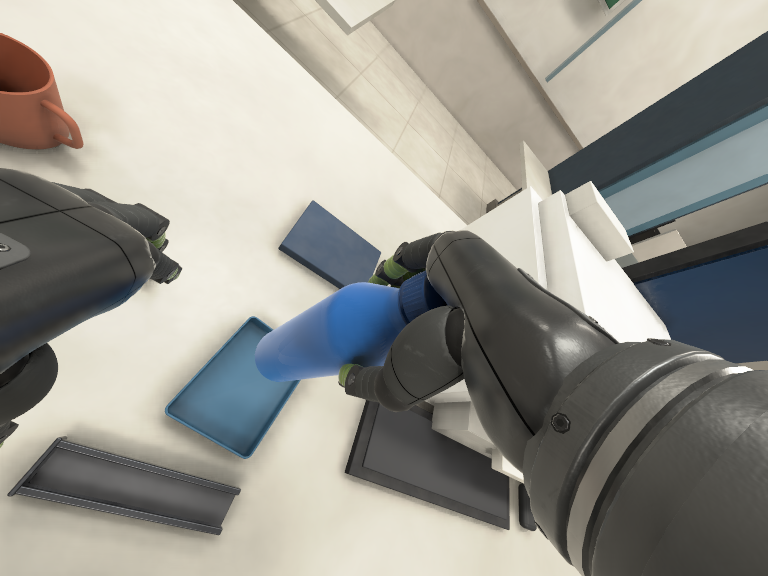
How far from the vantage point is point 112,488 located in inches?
13.05

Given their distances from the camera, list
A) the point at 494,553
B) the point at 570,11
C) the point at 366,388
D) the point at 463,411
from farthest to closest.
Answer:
the point at 570,11 → the point at 494,553 → the point at 463,411 → the point at 366,388

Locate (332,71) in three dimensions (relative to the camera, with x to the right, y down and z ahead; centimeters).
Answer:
(-42.9, -180.4, 224.9)

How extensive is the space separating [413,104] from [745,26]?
300.4 cm

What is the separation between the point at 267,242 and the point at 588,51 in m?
4.03

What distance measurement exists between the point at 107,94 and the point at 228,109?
20.9 centimetres

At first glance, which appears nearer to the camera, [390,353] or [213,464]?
[390,353]

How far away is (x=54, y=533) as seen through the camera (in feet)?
0.99

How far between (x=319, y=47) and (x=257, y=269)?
8.633 ft

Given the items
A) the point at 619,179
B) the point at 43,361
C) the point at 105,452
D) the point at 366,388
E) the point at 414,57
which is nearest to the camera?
the point at 43,361

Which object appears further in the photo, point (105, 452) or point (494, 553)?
point (494, 553)

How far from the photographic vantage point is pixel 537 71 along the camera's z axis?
3.04 metres

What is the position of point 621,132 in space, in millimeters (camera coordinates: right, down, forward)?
(1953, -1279, 2219)

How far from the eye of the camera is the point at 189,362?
0.42 m

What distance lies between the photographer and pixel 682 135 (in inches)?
70.21

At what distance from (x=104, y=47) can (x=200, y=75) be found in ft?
0.51

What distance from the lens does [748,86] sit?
1.62 m

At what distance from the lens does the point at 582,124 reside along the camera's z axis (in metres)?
3.30

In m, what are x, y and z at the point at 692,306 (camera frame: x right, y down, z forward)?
(0.998, 0.060, 0.873)

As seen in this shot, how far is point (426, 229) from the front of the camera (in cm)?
94.9

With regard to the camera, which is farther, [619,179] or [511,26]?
[511,26]

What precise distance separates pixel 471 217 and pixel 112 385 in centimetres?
293.7

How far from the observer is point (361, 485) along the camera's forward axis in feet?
1.70
